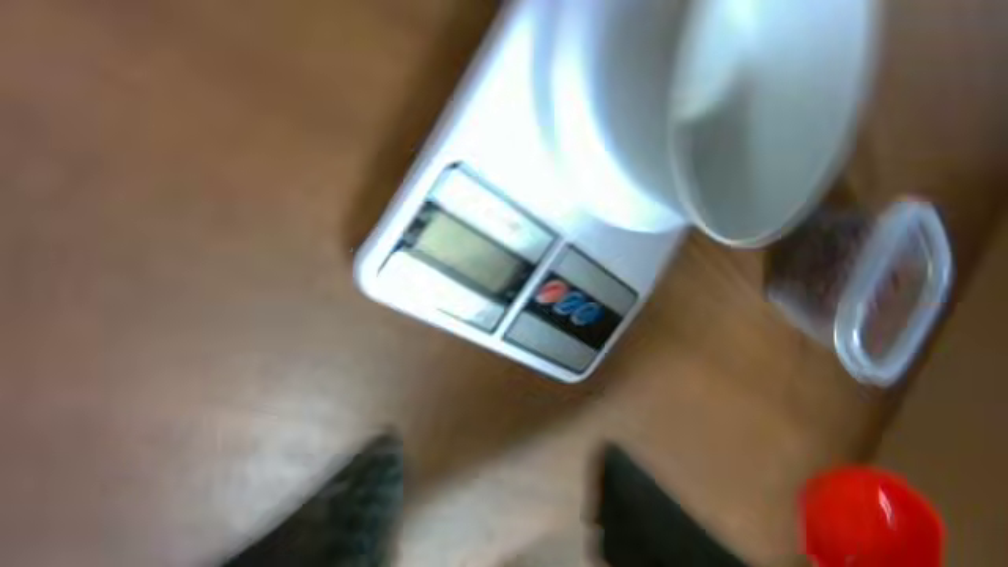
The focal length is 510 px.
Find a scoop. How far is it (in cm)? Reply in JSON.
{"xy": [867, 517], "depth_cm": 23.9}
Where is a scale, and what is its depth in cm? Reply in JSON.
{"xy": [520, 237], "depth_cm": 22.4}
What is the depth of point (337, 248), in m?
0.20
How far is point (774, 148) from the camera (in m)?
0.24
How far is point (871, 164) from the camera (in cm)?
44.7
